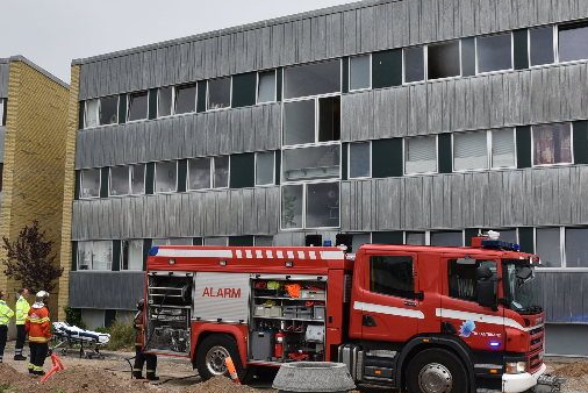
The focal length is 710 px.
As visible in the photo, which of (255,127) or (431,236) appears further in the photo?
(255,127)

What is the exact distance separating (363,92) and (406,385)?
13459 millimetres

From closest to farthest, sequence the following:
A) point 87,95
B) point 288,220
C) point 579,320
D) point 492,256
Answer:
point 492,256 → point 579,320 → point 288,220 → point 87,95

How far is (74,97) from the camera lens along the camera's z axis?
31085 millimetres

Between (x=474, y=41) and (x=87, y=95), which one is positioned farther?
(x=87, y=95)

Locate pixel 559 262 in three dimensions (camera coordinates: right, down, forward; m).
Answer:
(7.48, 1.85, 19.88)

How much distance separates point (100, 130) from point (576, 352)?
20.6 m

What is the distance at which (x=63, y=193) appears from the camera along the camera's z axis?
33.6 metres

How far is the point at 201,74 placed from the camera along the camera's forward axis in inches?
1092

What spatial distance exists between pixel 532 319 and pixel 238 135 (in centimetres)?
1643

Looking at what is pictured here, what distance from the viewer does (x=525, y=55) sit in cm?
2102

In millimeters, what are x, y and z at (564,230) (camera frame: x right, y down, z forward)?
(7618, 967, 19904)

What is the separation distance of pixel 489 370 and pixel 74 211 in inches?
899

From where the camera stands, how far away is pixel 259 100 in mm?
26187

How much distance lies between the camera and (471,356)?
37.8ft

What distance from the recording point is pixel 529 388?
1144 centimetres

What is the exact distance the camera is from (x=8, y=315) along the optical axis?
18854mm

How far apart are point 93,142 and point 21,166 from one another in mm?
4070

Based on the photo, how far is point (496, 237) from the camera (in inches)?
487

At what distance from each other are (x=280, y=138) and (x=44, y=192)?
14.0 m

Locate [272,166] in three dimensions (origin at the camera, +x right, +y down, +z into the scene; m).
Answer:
(-0.77, -1.07, 25.52)

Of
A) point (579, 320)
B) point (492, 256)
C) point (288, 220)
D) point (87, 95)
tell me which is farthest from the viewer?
point (87, 95)

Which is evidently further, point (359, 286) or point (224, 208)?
point (224, 208)
